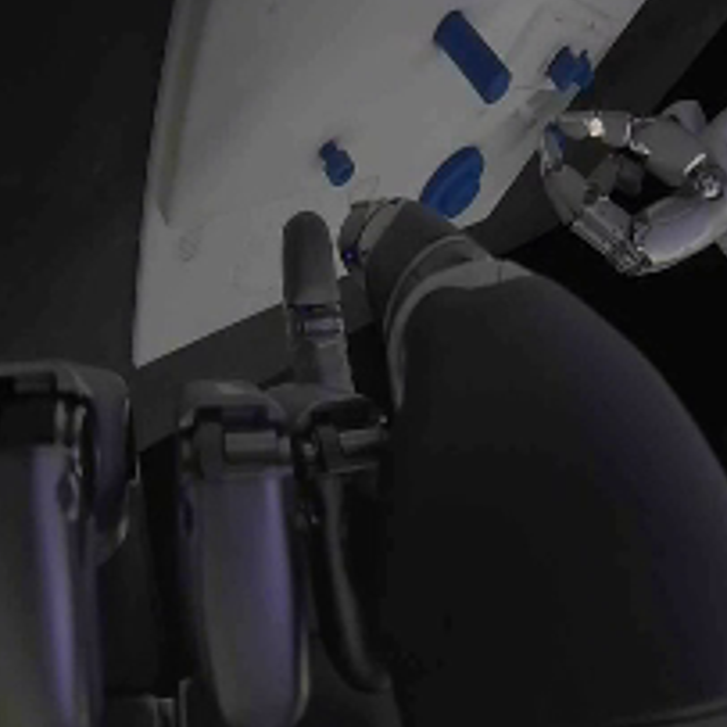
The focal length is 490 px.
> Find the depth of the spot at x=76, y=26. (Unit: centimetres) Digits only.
11.5
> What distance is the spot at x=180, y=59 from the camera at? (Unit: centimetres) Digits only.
13.6
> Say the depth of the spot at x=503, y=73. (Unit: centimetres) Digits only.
18.2
